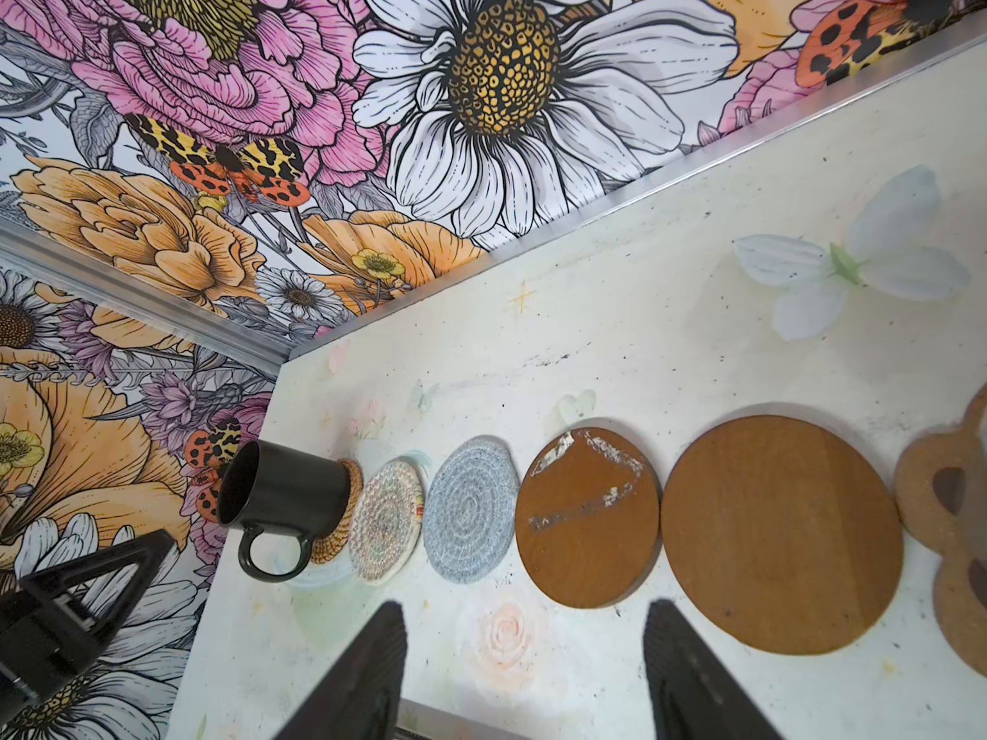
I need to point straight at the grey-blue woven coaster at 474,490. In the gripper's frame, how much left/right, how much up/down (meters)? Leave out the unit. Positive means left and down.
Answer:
(+0.038, +0.154)
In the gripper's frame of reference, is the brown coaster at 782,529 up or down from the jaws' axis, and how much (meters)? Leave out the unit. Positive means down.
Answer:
+0.075
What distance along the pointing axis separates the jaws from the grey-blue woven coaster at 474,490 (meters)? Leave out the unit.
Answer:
0.222
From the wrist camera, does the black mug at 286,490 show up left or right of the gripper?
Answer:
left
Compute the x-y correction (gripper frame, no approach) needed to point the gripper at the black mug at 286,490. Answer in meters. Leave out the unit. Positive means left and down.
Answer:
(+0.228, +0.194)
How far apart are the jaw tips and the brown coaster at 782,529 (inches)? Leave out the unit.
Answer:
7.2
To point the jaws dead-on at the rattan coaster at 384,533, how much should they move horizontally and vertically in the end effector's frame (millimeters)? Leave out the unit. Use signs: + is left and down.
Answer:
(+129, +222)
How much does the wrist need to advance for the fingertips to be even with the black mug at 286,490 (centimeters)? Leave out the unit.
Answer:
27.2
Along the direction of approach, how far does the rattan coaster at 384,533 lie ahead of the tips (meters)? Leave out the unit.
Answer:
0.246
